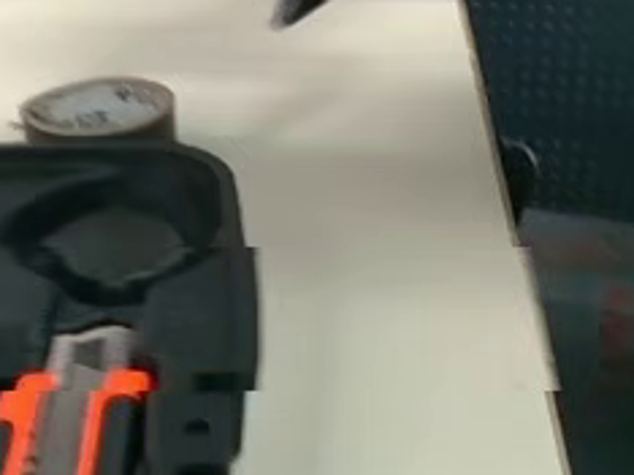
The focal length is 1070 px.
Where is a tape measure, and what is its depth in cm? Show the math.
Position in the image: (115, 109)
Opposite edges: (20, 111), (174, 107)
Span in pixels = √((174 − 20)² + (111 − 107)²) = 154 px
Actual span ≈ 5.2 cm
Distance = focal length × actual span ÷ span in pixels = 1070 × 5.2 ÷ 154 = 36.1 cm
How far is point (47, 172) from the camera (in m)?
0.30
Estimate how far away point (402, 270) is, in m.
0.28
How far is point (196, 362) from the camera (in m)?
0.23
